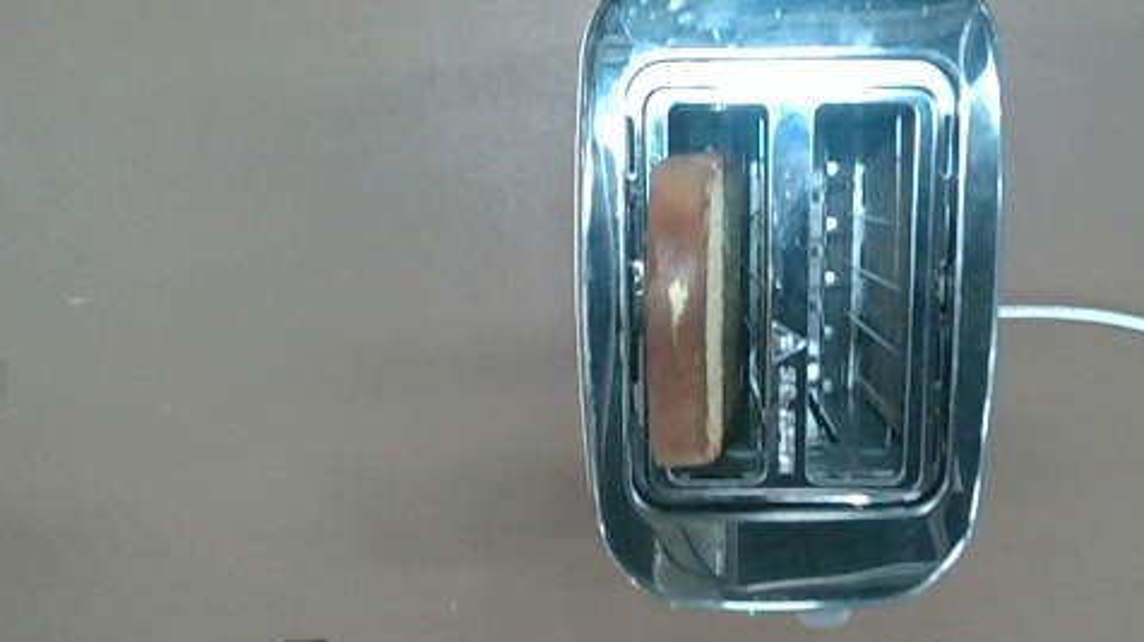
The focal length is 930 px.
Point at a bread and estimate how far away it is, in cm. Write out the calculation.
Location: (695, 188)
Edges: (688, 468), (697, 155)
Span in the image = √((697 − 688)² + (468 − 155)²) = 313 px
Real span ≈ 10.2 cm
Depth = focal length × real span / span in the image = 930 × 10.2 / 313 = 30.3 cm
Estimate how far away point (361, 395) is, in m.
0.532
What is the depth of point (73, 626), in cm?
55.5
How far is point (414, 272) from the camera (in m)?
0.520
